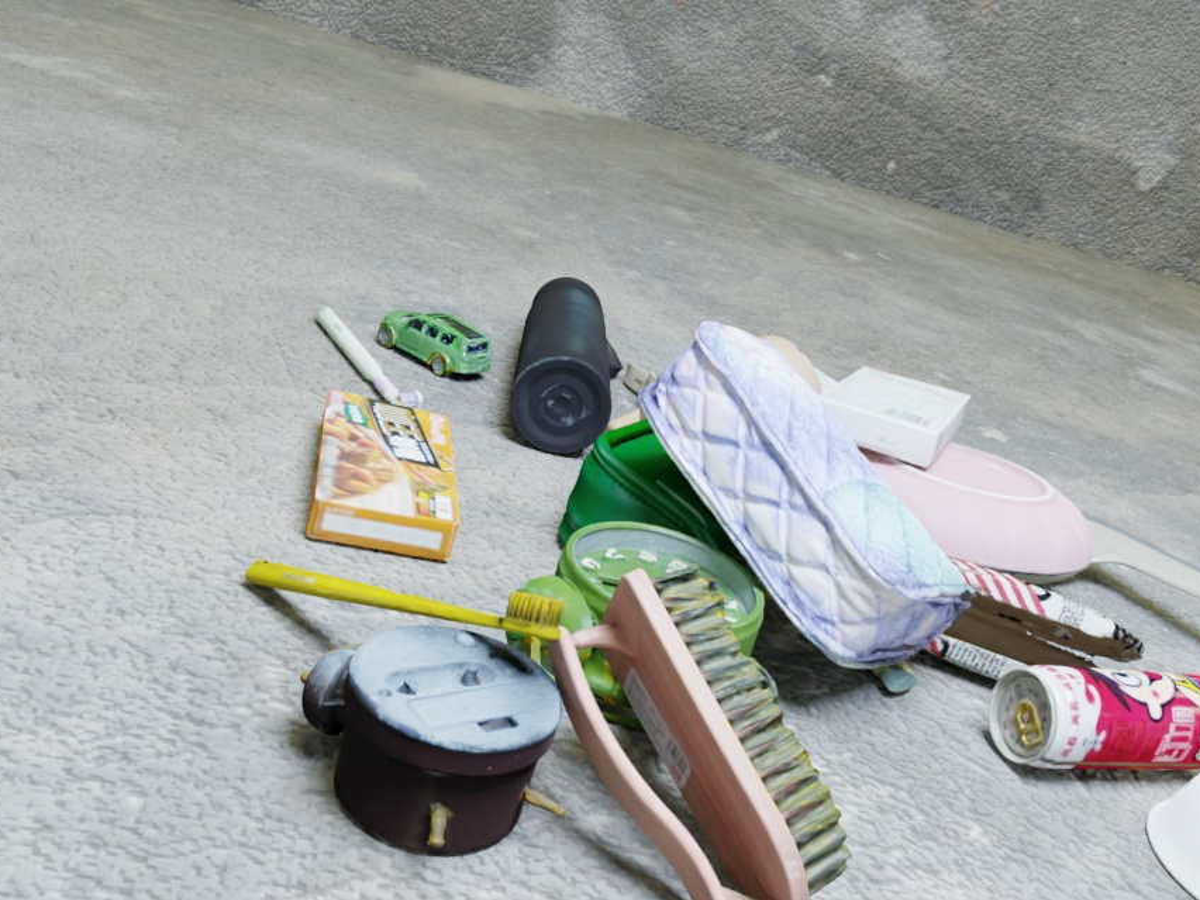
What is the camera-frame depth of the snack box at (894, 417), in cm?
90.1
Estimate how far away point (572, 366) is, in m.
0.929
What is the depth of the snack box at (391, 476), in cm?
73.1
